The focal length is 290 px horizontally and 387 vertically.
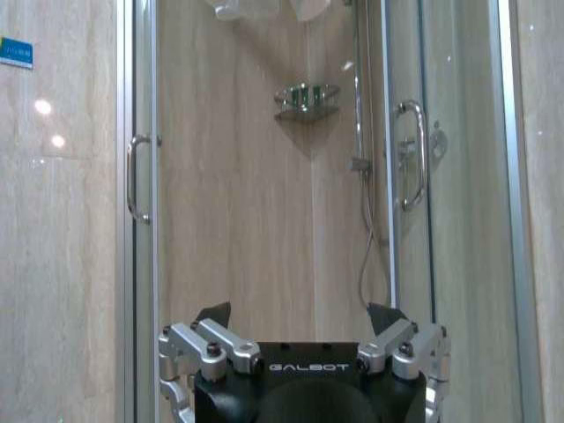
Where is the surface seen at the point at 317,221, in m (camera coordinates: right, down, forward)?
(0.151, 0.016, 1.412)

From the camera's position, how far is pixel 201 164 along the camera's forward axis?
1186mm

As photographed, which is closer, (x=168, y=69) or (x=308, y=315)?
(x=168, y=69)

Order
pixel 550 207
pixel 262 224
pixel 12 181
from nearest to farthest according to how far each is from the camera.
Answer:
pixel 550 207 < pixel 12 181 < pixel 262 224

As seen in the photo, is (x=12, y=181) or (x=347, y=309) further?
(x=347, y=309)

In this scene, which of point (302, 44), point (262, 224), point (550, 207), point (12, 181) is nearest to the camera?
point (550, 207)

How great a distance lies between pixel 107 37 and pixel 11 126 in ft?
1.209

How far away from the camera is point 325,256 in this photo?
4.398 ft

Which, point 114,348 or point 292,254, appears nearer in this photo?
point 114,348

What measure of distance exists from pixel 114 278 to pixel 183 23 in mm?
806

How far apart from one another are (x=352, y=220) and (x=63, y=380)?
1.100 meters

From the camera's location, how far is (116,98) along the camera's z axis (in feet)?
3.331

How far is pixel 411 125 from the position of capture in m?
0.938

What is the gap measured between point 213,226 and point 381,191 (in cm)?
67.8

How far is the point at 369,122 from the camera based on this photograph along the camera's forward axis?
1.155 m

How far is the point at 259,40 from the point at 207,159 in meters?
0.519

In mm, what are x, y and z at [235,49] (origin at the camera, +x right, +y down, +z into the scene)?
(-233, -570, 1300)

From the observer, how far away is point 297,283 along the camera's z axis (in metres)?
1.364

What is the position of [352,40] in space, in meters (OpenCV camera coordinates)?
(0.284, -0.581, 1.253)

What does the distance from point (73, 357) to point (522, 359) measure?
126.7 cm

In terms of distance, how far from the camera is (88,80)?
981 mm

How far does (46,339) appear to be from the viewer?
87.9 cm

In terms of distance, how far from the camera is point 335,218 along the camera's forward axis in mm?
1314
